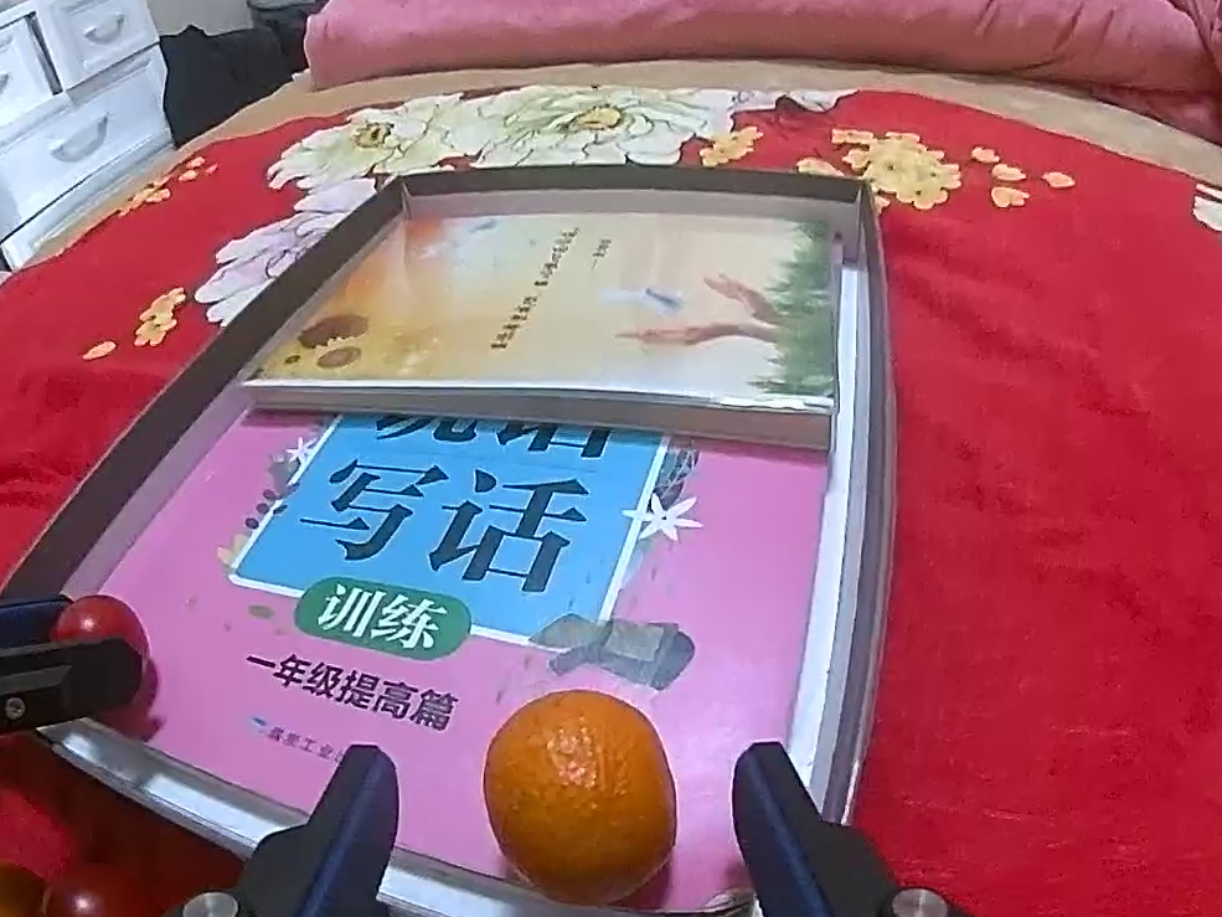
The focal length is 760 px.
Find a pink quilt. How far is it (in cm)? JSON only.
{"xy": [891, 0], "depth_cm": 46.4}
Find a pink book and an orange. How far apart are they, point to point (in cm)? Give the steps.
Pink book: at (457, 590), depth ≈ 19.3 cm
Orange: at (581, 794), depth ≈ 11.7 cm
Difference in the image plane ≈ 4.3 cm
Depth difference = 19.3 − 11.7 = 7.6 cm
Distance = √(difference in the image plane² + depth difference²) = √(4.3² + 7.6²) = 8.7 cm
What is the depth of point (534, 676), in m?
0.173
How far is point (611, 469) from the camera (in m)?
0.214
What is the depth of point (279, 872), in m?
0.082
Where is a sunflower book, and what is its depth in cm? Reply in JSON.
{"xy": [568, 310], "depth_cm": 26.1}
